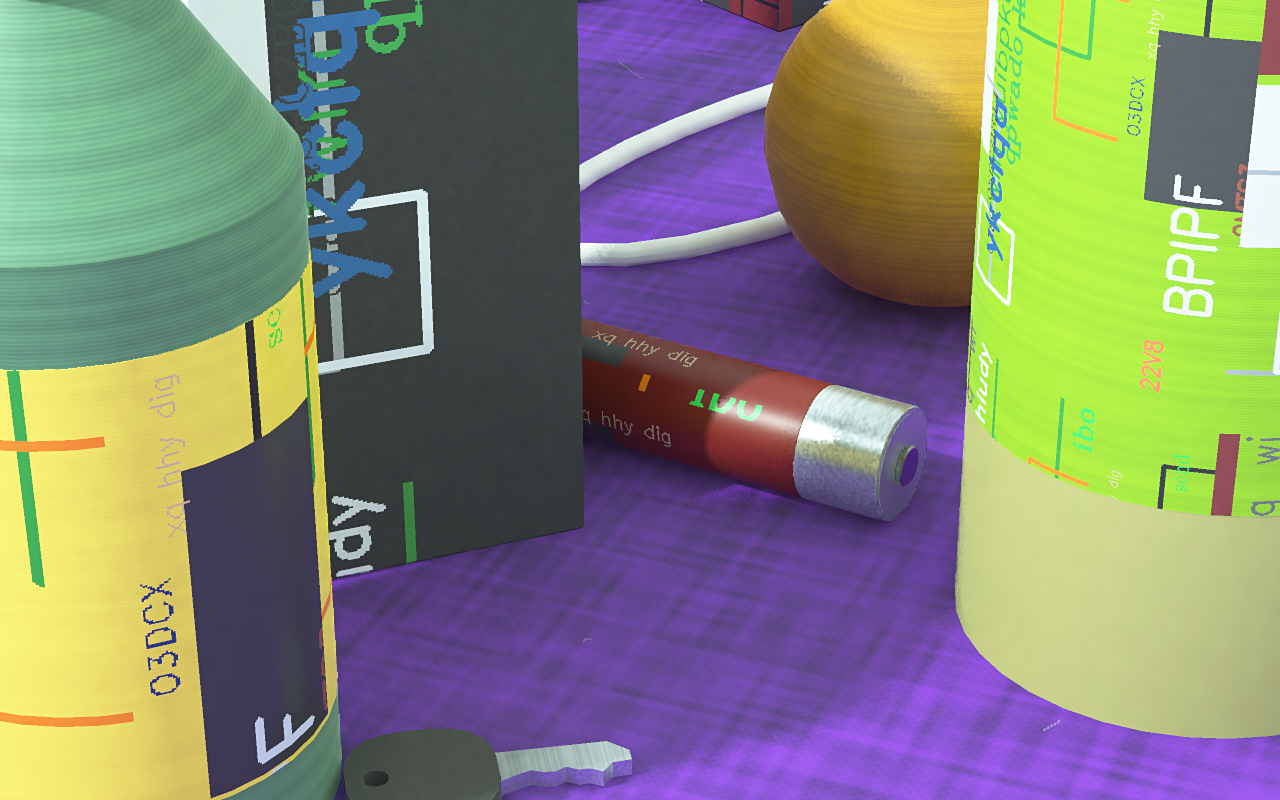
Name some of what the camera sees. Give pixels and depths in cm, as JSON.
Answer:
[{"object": "battery", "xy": [752, 422], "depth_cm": 49.2}]

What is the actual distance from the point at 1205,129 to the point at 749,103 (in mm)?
277

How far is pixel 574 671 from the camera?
451mm

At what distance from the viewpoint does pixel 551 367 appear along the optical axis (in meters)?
0.473

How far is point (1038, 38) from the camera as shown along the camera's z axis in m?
0.401

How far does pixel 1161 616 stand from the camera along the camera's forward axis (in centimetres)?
42.6

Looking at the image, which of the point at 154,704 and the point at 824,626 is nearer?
the point at 154,704

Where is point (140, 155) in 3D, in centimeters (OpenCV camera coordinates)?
(-6.4, -3.1, 35.6)

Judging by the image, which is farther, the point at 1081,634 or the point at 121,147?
the point at 1081,634

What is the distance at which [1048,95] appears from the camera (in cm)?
40.3

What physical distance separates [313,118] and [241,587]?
3.45 inches

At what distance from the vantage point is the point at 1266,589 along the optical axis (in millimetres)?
422

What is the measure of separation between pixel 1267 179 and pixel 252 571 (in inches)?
5.95

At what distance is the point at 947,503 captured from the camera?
0.499 metres

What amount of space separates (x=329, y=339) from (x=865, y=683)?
103 mm

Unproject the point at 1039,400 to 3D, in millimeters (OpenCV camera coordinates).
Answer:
(61, 0, 423)

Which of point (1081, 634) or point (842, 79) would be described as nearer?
point (1081, 634)

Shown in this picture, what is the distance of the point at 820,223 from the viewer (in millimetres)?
547
